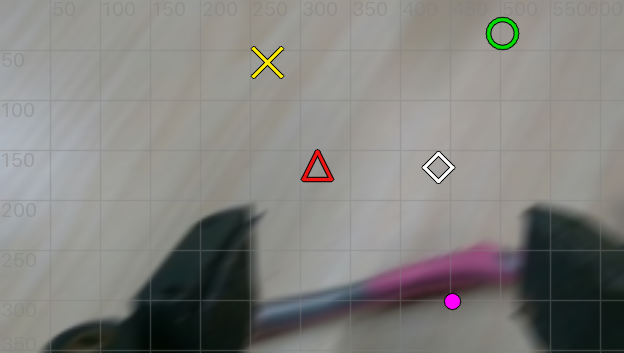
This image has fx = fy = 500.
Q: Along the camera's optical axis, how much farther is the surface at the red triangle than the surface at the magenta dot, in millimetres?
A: 31 mm
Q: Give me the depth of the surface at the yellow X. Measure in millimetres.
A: 194 mm
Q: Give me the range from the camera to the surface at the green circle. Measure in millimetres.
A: 173 mm
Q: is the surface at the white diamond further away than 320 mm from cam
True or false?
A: false
